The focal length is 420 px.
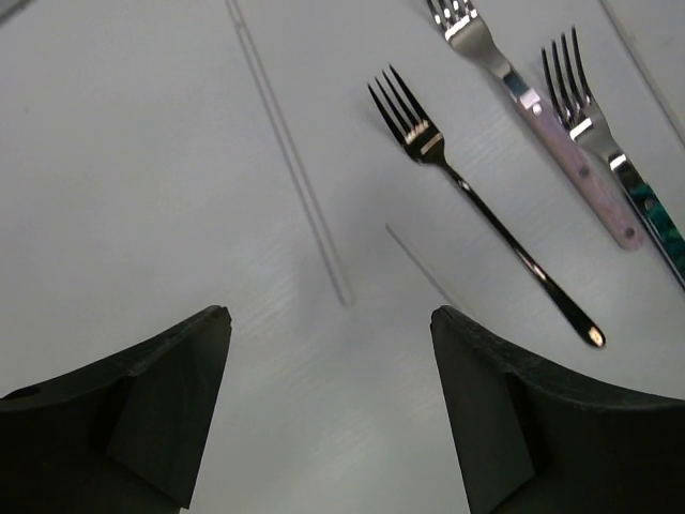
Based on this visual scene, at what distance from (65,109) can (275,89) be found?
0.431 ft

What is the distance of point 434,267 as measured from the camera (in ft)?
0.848

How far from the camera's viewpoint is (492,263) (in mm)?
257

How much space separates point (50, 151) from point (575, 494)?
0.312m

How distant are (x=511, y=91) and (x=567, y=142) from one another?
0.149 ft

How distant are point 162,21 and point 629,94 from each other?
28.5cm

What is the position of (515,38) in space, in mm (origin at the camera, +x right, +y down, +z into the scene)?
(101, -134, 246)

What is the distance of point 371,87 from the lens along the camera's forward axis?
0.821 feet

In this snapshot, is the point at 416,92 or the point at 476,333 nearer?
the point at 476,333

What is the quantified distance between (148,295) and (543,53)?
0.921ft

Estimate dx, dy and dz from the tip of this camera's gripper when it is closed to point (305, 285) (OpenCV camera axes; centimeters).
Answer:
(-1.9, -0.2, 11.2)

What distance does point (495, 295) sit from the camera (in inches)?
10.19

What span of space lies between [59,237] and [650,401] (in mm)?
305

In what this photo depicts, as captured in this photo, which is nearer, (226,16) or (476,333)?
(476,333)

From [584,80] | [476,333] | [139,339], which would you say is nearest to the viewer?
[476,333]

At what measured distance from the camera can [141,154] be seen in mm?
257

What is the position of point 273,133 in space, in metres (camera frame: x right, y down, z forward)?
(-0.044, -0.079, 0.254)

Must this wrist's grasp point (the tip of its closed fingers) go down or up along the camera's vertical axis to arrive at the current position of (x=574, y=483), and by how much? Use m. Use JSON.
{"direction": "down", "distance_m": 0.017}

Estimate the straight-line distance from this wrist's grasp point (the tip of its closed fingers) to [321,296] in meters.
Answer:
0.112

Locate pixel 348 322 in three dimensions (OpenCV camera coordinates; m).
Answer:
(0.002, 0.037, 0.262)

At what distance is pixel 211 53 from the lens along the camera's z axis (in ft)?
0.826

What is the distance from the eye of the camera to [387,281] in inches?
10.23

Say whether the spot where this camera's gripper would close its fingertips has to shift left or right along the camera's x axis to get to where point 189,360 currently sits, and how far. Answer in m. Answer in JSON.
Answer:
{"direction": "left", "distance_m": 0.037}

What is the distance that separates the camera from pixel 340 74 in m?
0.251

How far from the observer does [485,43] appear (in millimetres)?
246

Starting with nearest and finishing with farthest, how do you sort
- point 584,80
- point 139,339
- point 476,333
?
point 476,333
point 584,80
point 139,339
